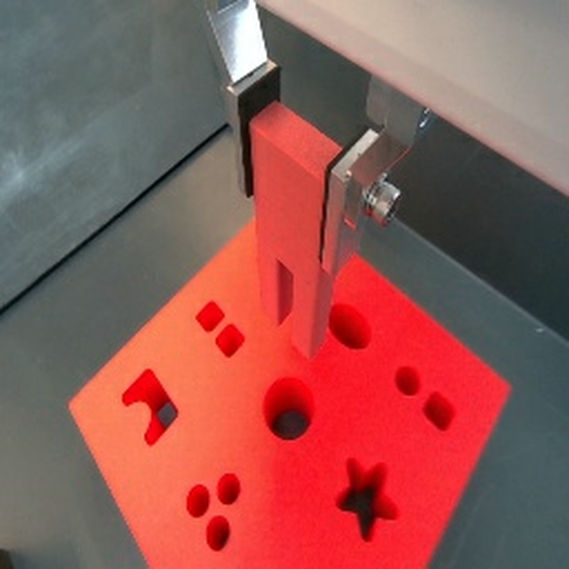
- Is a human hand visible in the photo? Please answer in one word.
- No
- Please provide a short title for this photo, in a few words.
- Gripper holding a red peg
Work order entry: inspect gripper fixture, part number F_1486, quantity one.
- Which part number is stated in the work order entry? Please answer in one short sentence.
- The part number stated is F_1486.
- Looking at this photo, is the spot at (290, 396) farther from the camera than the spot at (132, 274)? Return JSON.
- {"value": false}
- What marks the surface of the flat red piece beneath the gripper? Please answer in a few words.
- Cut-out holes of various shapes
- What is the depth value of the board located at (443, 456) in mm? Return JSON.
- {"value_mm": 226}
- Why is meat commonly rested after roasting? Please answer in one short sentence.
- Resting allows the meat to retain more of its juices when it is carved.
